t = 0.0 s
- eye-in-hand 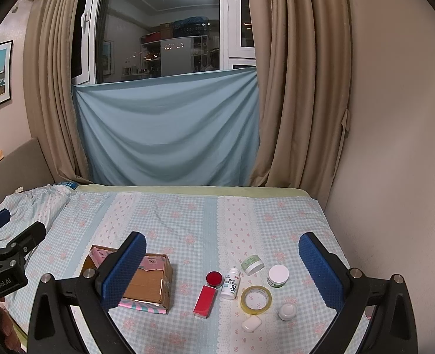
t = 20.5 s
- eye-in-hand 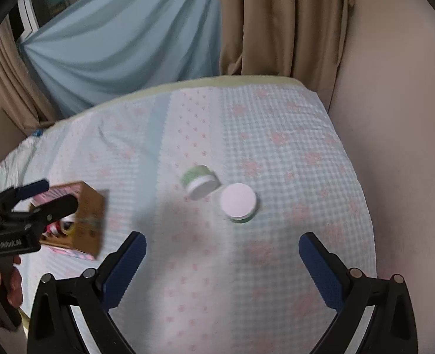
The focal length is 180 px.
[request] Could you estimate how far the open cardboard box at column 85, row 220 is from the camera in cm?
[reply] about 32.5 centimetres
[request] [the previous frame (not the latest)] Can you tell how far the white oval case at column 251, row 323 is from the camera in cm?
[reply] about 37.9 centimetres
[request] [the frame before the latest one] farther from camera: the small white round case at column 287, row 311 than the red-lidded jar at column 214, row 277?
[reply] no
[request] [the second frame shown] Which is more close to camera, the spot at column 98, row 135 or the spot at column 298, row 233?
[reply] the spot at column 298, row 233
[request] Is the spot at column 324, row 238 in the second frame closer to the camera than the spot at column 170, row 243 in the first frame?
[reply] yes
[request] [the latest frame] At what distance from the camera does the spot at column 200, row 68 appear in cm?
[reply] about 80.8 centimetres
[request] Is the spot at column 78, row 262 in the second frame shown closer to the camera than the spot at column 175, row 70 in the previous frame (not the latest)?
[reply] yes
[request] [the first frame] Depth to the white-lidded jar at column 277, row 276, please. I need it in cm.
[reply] about 47.3 centimetres
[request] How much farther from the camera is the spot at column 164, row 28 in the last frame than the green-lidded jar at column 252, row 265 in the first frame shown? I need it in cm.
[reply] 9.5 centimetres
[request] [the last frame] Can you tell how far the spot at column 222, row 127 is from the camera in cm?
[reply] about 48.4 centimetres
